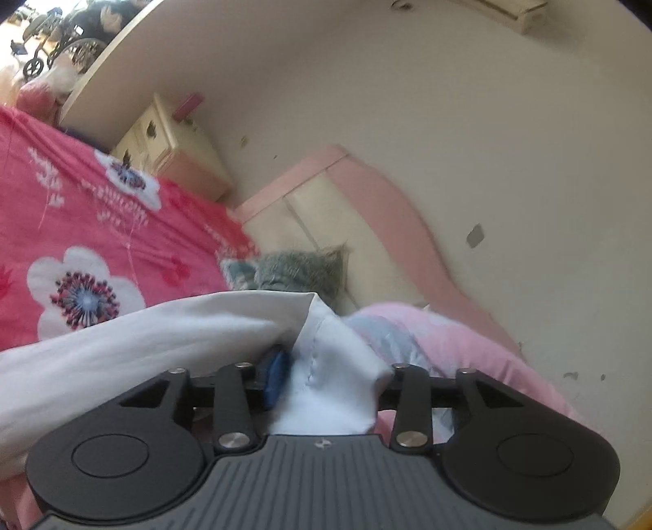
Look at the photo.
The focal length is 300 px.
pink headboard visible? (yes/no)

Yes.

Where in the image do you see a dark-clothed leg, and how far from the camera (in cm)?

I can't tell, because I don't see any dark-clothed leg.

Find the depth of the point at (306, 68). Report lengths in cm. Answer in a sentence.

The camera sees the point at (306, 68) at a depth of 111.3 cm.

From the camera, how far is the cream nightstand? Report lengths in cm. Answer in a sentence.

From the viewpoint of this photo, the cream nightstand is 90.1 cm away.

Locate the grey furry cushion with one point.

(301, 273)

